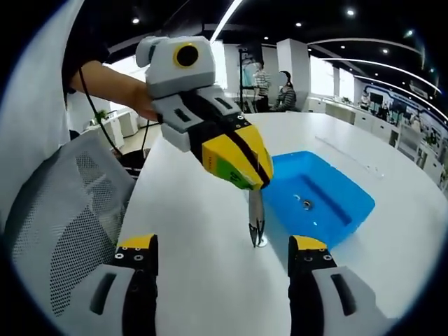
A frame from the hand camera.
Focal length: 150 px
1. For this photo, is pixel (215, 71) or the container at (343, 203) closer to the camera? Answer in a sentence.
The closer one is pixel (215, 71).
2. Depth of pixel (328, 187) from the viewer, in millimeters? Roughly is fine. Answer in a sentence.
It's 208 mm away.
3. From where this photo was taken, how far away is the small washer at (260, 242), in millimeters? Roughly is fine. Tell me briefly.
Depth: 161 mm.
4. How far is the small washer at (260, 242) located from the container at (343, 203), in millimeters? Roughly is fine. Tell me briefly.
Just about 148 mm.
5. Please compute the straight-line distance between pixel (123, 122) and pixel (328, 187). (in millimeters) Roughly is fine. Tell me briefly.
Best guess: 4515 mm.
